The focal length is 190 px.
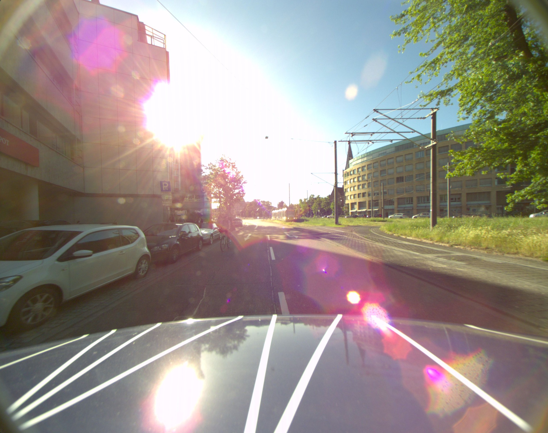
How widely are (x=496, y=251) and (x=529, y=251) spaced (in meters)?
0.76

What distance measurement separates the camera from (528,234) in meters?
6.78

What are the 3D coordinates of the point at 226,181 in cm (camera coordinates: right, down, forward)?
(-950, -709, 3733)

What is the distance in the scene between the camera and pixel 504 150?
6840 millimetres

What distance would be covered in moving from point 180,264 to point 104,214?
1249cm

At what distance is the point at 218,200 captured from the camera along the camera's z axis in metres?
39.5

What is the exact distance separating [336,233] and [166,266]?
1300 centimetres

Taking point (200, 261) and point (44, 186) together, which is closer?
point (200, 261)

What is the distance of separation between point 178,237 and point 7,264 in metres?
4.49

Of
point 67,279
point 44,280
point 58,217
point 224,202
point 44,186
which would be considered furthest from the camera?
point 224,202

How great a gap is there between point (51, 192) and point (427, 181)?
7755cm

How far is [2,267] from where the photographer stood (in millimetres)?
3049

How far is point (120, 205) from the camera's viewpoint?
15441 mm

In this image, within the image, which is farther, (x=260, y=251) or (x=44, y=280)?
(x=260, y=251)

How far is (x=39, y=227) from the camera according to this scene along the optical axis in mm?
7817

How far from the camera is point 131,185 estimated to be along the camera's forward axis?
15882mm

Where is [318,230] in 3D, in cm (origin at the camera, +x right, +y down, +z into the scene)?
(434, 120, 1910)

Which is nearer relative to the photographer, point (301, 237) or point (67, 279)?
point (67, 279)

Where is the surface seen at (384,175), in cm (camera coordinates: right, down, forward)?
(3900, -1532, 6887)

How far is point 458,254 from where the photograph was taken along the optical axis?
23.4 ft

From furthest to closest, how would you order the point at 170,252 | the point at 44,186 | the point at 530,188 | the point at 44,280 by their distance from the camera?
the point at 44,186, the point at 530,188, the point at 170,252, the point at 44,280

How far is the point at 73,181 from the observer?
43.2 feet

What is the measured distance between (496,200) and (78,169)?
8689cm
